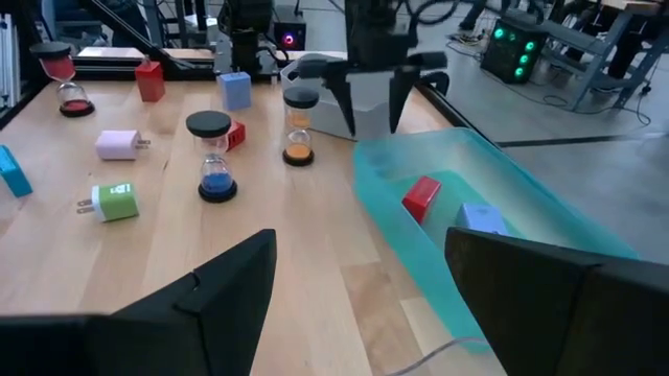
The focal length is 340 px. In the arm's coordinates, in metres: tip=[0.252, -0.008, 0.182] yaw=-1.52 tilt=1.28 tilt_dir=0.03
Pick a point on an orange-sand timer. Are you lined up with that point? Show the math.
Orange-sand timer: pixel (298, 125)
Where the gripper would land if lowered straight down: below the image
Gap right in the image ≈ -0.046 m
Gap up in the image ≈ 0.330 m
Image right, in the arm's axes = (cos(yaw), sin(yaw)) = (cos(-1.52), sin(-1.52)) = (0.051, -0.999)
Image up, in the arm's axes = (-sin(yaw), cos(yaw)) = (0.999, 0.051)
Move = gap right × image right + gap up × image up = -0.046 × (0.051, -0.999) + 0.330 × (0.999, 0.051) = (0.327, 0.063) m
Target = tip + move = (0.252, -0.008) + (0.327, 0.063) = (0.579, 0.055) m
Distance to move = √(0.327² + 0.063²) = 0.333 m
Lined up (within 0.02 m)? 0.333 ≥ 0.02, so no
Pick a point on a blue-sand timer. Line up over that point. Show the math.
Blue-sand timer: pixel (214, 156)
Where the gripper would land if lowered straight down: below the image
Gap right in the image ≈ -0.134 m
Gap up in the image ≈ 0.250 m
Image right, in the arm's axes = (cos(yaw), sin(yaw)) = (cos(-1.52), sin(-1.52)) = (0.051, -0.999)
Image up, in the arm's axes = (-sin(yaw), cos(yaw)) = (0.999, 0.051)
Move = gap right × image right + gap up × image up = -0.134 × (0.051, -0.999) + 0.250 × (0.999, 0.051) = (0.243, 0.147) m
Target = tip + move = (0.252, -0.008) + (0.243, 0.147) = (0.495, 0.139) m
Distance to move = √(0.243² + 0.147²) = 0.284 m
Lined up before moving (within 0.02 m)? 0.284 ≥ 0.02, so no
